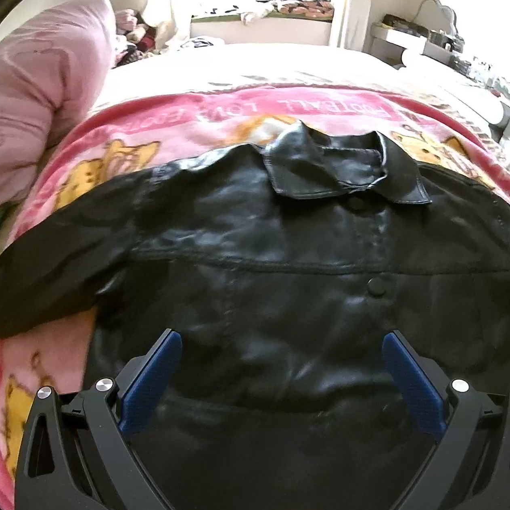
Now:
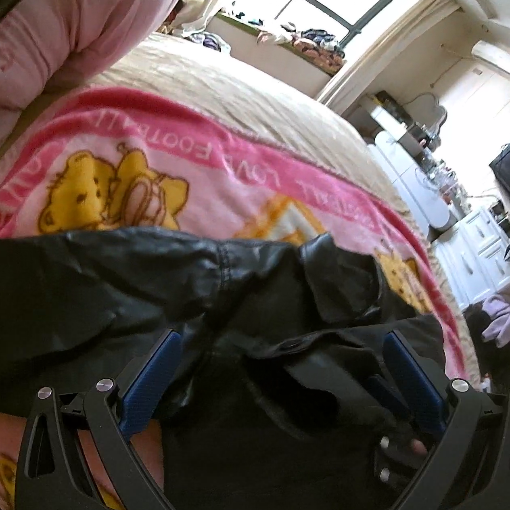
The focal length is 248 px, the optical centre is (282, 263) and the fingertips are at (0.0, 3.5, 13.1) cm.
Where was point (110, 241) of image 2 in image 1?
[82, 200]
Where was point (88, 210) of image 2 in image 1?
[79, 191]
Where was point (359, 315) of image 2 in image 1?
[355, 189]
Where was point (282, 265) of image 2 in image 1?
[233, 160]
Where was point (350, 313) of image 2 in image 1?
[337, 187]
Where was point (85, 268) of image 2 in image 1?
[66, 222]
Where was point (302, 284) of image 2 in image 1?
[264, 170]
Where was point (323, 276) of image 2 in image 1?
[289, 157]
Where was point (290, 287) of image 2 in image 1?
[249, 176]
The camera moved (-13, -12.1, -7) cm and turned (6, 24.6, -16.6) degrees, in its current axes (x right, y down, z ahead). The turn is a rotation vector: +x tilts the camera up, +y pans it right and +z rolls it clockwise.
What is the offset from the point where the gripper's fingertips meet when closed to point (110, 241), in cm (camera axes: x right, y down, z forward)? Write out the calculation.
In image 1: (82, 200)
Lens distortion: too large to triangulate
Depth by eye: about 19.0 cm
Right of the camera: about -16.0 cm
Down from the camera: about -2.1 cm
From the fingertips = (right, down, depth) - fingertips = (-16.0, -2.1, 19.0) - (0.0, 3.5, 13.1) = (-16.0, -5.6, 5.9) cm
Between the fingers? no
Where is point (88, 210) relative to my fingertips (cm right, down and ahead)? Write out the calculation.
In image 1: (79, 191)
Lens distortion: too large to triangulate
Depth by eye: about 20.6 cm
Right of the camera: about -21.3 cm
Down from the camera: about -5.8 cm
From the fingertips = (right, down, depth) - fingertips = (-21.3, -5.8, 20.6) - (0.0, 3.5, 13.1) = (-21.3, -9.3, 7.5) cm
Between the fingers? no
